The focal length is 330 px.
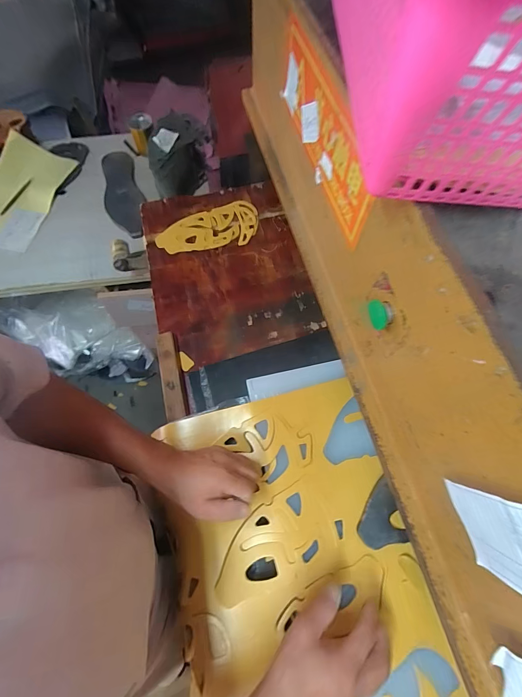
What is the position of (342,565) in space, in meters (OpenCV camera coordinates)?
(0.117, 0.311, 0.476)

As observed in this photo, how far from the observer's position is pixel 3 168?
990mm

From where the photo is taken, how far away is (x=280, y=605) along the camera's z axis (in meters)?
0.459

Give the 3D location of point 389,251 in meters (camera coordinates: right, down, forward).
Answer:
(0.148, -0.112, 0.383)

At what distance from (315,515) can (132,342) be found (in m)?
1.042

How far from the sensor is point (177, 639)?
518 millimetres

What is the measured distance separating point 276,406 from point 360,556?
0.248 metres

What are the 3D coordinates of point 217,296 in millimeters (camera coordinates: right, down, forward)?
(-92, -109, 698)

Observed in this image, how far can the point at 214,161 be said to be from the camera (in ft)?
5.289

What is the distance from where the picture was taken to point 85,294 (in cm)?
128.2

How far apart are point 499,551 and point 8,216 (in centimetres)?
131.8

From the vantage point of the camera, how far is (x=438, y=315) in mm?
324

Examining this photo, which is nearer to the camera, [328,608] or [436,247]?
[436,247]

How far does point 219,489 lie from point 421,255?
14.21 inches

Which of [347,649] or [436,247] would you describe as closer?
[436,247]

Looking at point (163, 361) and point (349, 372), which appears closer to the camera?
point (349, 372)

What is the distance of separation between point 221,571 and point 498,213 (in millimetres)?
562

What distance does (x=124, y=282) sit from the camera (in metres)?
0.895

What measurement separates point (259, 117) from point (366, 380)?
0.688 m

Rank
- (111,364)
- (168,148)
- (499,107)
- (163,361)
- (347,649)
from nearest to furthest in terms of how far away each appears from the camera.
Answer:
(499,107)
(347,649)
(163,361)
(168,148)
(111,364)

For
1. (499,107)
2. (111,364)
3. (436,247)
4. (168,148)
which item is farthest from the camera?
(111,364)

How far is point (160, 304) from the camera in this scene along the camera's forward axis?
2.281 feet

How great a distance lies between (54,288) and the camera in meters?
0.878
